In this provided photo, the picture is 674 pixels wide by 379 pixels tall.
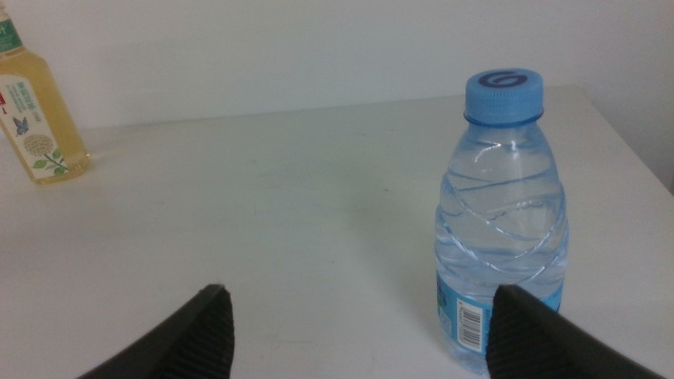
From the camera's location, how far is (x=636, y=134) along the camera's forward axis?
0.626 meters

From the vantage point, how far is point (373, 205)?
42.5 cm

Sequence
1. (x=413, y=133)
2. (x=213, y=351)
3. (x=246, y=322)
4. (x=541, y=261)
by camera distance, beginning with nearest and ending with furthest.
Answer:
1. (x=213, y=351)
2. (x=541, y=261)
3. (x=246, y=322)
4. (x=413, y=133)

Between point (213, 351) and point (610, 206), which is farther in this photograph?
point (610, 206)

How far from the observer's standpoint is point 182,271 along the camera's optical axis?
38.3 centimetres

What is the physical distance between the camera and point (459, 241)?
0.722ft

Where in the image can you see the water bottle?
(502,215)

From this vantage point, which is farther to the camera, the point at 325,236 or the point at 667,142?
the point at 667,142

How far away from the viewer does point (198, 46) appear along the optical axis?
2.000 feet

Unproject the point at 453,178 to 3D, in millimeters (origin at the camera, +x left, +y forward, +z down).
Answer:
(-52, 214, -4)

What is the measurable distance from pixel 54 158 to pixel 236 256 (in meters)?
0.294

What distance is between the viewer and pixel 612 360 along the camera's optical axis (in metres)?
0.081

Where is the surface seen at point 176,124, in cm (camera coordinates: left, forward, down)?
(21.9, 65.1, -8.7)

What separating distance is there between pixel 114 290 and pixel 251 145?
24.2cm

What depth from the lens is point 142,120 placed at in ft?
2.220

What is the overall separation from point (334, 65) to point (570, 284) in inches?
15.65

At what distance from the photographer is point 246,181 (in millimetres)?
492

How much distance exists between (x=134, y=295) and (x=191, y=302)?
0.298 m
